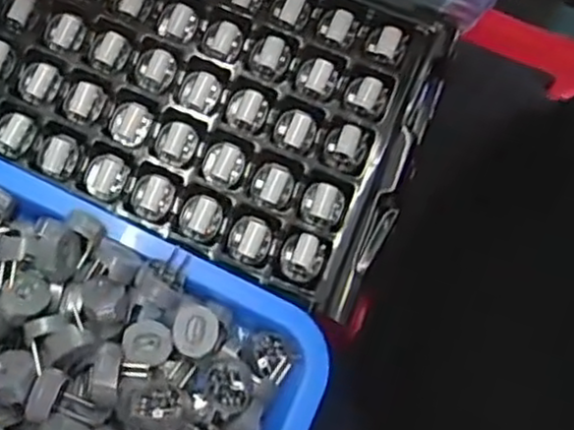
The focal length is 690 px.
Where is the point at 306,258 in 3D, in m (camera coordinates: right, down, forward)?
(0.011, 0.026, 0.430)

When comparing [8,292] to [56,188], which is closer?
[8,292]

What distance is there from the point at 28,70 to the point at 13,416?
211mm

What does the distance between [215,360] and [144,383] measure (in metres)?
0.043

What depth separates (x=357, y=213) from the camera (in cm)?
42.9

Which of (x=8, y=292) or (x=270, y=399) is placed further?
(x=270, y=399)

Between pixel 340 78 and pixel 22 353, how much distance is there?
0.839ft

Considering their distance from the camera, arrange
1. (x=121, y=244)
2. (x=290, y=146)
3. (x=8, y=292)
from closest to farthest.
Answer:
1. (x=8, y=292)
2. (x=121, y=244)
3. (x=290, y=146)

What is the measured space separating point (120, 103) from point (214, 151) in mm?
68

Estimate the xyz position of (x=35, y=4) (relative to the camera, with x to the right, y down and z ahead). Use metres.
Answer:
(-0.164, -0.138, 0.428)

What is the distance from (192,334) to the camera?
39.6 cm

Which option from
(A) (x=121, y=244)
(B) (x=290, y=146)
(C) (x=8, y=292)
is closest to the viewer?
(C) (x=8, y=292)

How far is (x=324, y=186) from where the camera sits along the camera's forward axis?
1.442 feet

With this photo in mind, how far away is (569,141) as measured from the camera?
17.51 inches

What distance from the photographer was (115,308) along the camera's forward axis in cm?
38.0

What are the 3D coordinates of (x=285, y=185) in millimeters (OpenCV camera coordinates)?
(-1, -19, 437)

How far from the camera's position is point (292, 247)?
0.447 meters

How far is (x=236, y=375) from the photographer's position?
400 mm

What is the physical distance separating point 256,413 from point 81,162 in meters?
0.183

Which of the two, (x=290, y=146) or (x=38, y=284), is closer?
(x=38, y=284)

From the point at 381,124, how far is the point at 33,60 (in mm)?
226

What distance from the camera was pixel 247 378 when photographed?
40.0 centimetres

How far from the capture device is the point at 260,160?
17.21 inches
